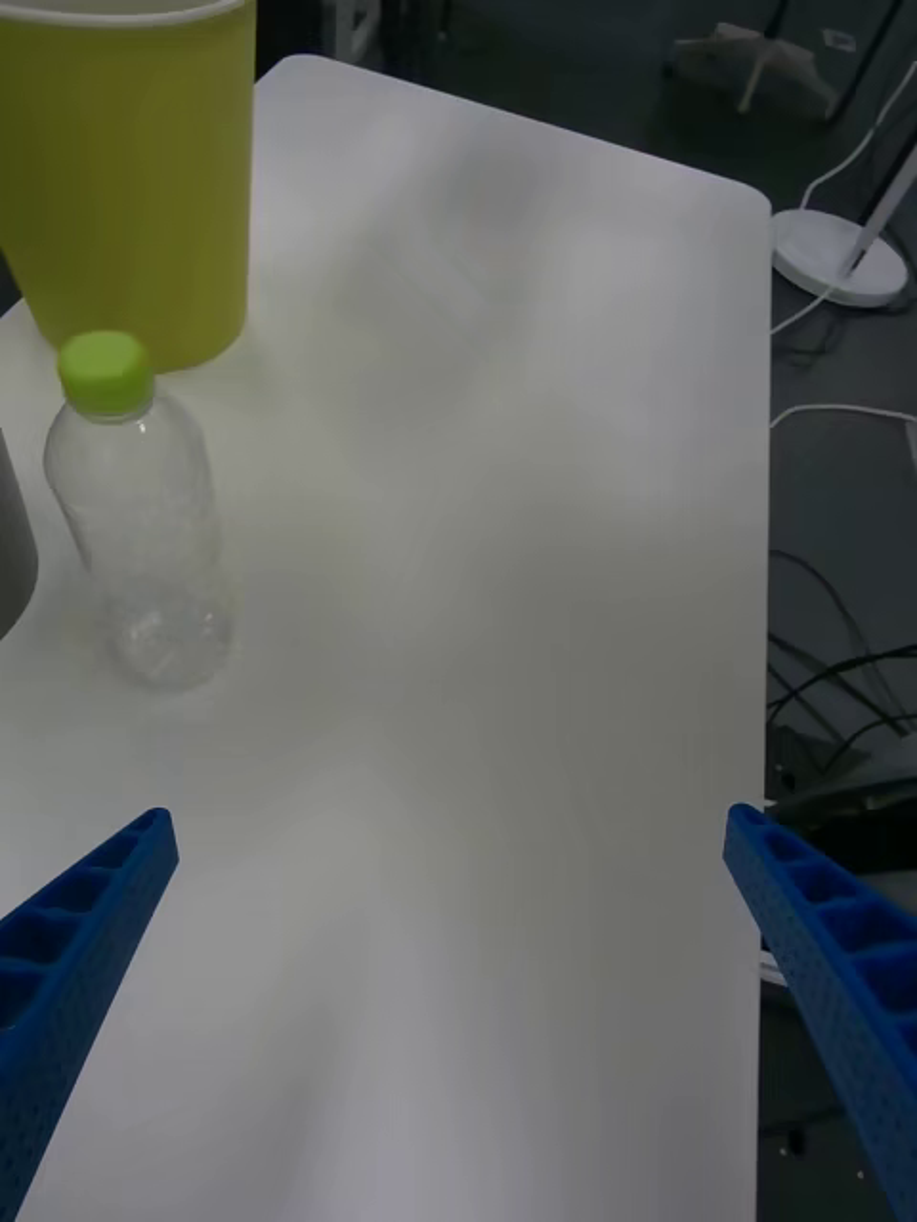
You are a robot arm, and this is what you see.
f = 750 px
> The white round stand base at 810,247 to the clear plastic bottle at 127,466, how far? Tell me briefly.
254.4 centimetres
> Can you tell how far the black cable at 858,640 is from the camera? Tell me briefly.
Estimated at 151.3 centimetres.
